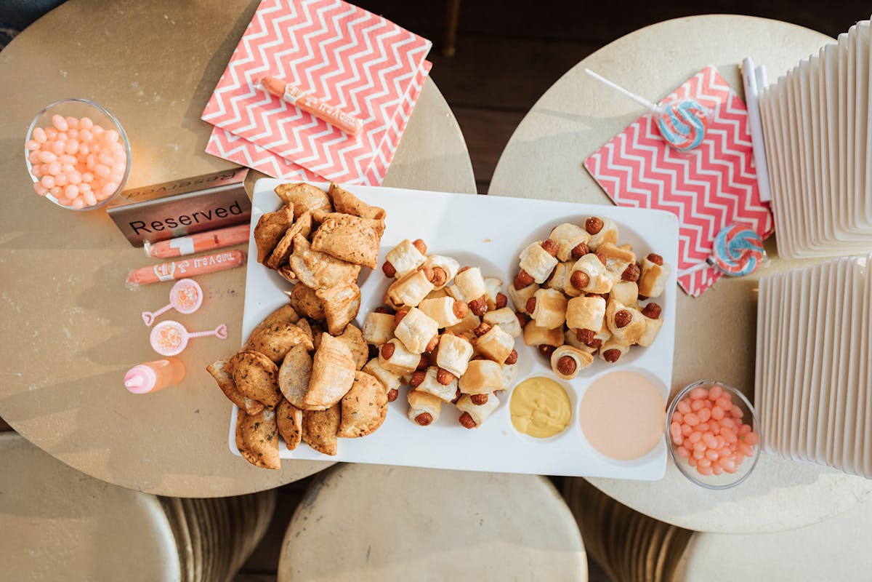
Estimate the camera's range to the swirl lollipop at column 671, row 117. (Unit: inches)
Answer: 27.3
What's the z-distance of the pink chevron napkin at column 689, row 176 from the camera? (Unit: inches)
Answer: 27.6
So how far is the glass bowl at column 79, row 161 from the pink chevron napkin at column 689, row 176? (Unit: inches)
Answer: 23.4
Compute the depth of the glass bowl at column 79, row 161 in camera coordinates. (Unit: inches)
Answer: 26.6
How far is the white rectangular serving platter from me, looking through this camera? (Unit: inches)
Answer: 26.1
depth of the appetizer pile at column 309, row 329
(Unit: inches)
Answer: 25.2
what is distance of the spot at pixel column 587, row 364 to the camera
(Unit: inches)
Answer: 25.2
